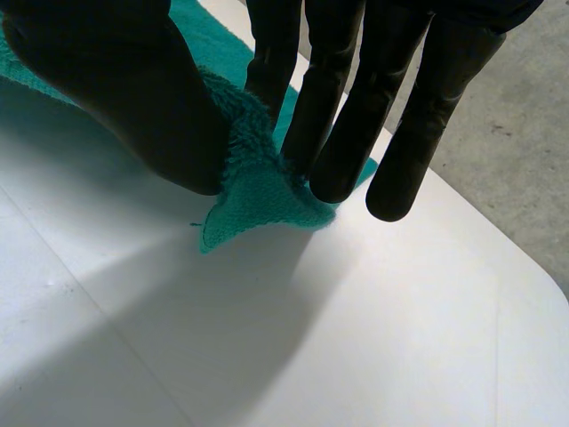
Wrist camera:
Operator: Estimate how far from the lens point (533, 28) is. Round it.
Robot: 0.46 meters
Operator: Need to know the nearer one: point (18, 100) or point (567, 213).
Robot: point (18, 100)
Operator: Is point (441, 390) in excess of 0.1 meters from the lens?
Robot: yes
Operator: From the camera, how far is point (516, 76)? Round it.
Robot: 0.48 meters
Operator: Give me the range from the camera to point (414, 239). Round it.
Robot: 0.34 meters
